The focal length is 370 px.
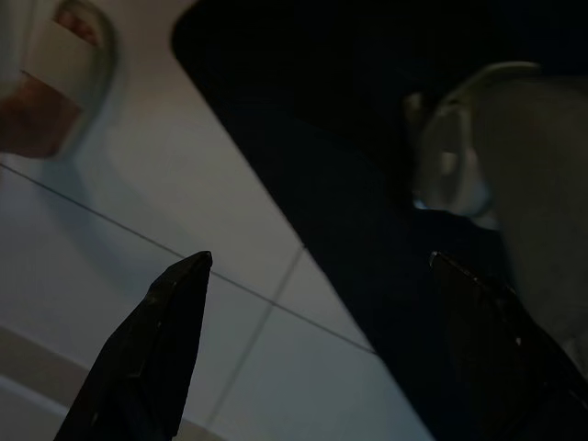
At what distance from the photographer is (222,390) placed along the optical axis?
0.80 meters

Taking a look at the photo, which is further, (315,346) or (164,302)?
(315,346)

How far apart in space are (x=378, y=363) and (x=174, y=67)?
666 mm

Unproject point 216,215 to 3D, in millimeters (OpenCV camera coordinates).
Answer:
(-142, -14, 666)

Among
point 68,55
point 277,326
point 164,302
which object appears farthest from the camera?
point 277,326

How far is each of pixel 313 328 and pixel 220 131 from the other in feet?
1.35

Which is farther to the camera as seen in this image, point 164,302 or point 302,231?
point 302,231

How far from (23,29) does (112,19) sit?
0.14m

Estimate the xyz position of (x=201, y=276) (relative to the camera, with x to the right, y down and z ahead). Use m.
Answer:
(-0.025, 0.014, 0.100)

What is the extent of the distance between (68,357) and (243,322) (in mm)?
431

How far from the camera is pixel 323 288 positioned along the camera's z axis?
69.6 centimetres

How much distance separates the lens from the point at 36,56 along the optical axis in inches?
22.09

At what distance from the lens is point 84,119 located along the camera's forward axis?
0.62 m

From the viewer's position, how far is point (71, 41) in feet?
1.84

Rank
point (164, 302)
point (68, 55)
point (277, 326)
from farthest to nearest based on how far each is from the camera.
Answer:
point (277, 326)
point (68, 55)
point (164, 302)

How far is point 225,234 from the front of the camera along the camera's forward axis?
2.217 ft

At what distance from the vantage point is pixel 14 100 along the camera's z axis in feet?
1.84

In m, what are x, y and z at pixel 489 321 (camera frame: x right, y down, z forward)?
(0.043, 0.021, 0.080)

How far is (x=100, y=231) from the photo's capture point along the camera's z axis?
2.270ft

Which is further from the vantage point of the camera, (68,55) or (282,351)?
(282,351)

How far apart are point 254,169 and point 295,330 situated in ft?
1.08

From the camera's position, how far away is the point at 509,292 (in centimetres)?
8.1

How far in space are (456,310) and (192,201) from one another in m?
0.61
